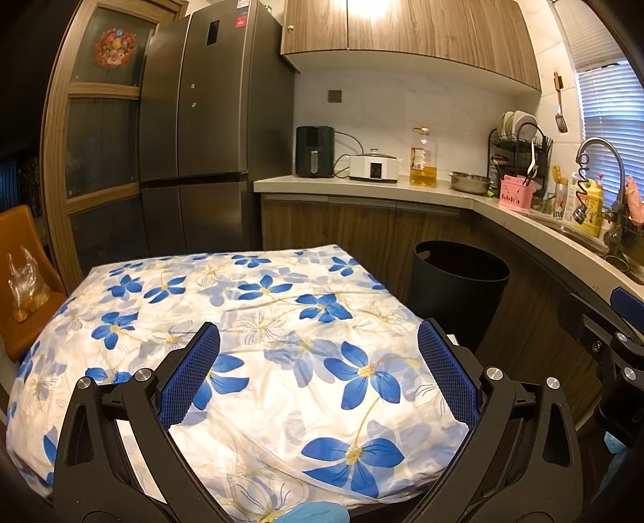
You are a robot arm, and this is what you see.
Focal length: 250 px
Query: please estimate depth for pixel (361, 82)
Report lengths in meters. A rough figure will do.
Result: Estimated at 1.26 m.
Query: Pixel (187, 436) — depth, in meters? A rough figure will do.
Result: The camera is 0.17 m from pixel (187, 436).
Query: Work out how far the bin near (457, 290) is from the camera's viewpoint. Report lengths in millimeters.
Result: Roughly 374 mm from the viewpoint.
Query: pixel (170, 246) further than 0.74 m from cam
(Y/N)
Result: Y.
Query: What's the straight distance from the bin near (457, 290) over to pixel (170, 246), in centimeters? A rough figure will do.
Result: About 131 cm apart.
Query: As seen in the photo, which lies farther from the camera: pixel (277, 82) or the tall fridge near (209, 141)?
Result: Pixel (277, 82) is further away.
